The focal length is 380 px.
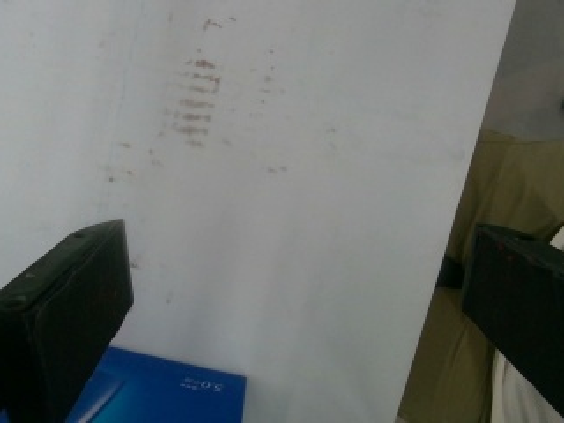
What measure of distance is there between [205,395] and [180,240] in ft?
0.44

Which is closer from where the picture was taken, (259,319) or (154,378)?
(154,378)

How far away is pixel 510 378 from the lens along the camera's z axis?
1.380 ft

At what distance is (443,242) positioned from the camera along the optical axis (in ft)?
1.19

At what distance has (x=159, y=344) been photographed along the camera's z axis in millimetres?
350

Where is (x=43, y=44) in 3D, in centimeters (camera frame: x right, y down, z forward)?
(-21.8, -15.2, 33.3)

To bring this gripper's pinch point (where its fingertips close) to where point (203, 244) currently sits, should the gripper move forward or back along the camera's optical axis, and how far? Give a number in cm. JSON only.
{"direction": "forward", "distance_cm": 23.7}

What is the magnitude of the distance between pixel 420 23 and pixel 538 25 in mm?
920

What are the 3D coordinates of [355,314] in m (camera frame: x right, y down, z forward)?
(0.068, 0.096, 0.362)

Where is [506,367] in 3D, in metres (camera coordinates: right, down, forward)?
(0.242, 0.169, 0.427)

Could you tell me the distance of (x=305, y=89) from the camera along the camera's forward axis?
35.4 centimetres

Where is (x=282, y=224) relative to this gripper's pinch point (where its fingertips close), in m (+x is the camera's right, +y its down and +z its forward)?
(-0.002, 0.005, 0.242)

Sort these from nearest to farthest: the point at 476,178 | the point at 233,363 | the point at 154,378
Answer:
the point at 154,378 < the point at 233,363 < the point at 476,178

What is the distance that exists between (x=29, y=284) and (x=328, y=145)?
0.32 metres

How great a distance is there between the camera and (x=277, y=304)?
358 mm

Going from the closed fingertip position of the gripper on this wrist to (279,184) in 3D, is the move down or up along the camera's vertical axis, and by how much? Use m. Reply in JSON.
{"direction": "up", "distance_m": 0.033}

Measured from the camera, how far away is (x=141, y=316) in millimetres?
348

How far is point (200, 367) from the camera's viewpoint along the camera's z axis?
34.8 centimetres

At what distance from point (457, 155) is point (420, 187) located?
0.147ft

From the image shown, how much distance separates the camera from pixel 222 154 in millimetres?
350

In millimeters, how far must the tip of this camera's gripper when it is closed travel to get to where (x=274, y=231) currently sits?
242

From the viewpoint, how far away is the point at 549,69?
104.6cm

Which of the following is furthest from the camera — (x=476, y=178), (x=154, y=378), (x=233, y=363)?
(x=476, y=178)

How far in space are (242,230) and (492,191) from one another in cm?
32.2

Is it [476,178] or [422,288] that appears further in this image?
[476,178]

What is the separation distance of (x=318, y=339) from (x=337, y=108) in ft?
0.71
